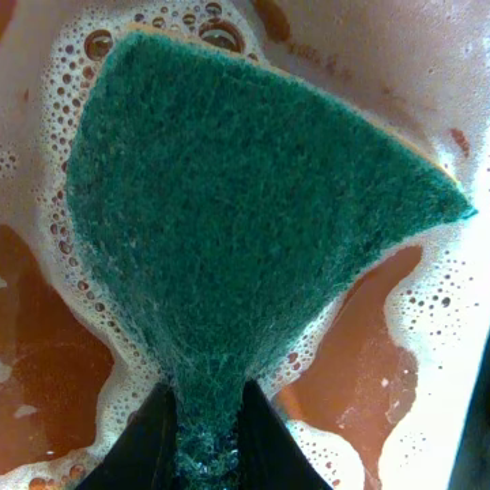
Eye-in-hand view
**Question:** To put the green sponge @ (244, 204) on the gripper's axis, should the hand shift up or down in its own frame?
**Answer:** up

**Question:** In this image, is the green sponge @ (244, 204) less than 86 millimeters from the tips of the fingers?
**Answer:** yep

